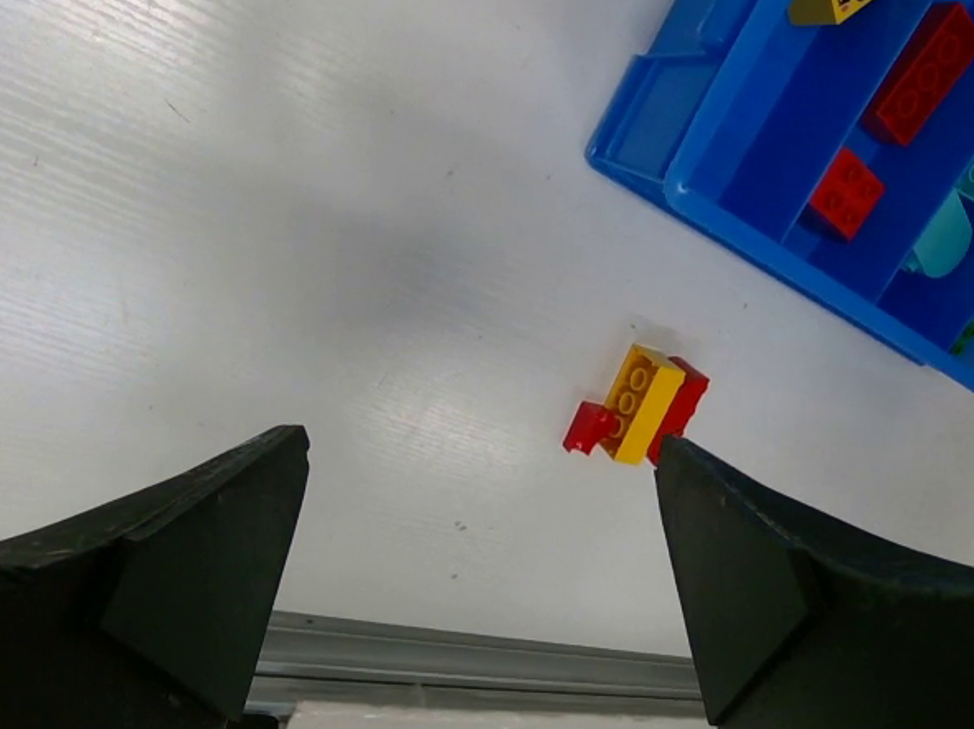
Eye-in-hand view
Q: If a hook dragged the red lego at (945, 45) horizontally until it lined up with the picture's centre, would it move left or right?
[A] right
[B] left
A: B
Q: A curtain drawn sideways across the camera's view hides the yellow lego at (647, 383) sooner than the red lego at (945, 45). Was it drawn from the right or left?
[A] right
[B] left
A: B
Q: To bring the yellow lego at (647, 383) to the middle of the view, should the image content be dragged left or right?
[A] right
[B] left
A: B
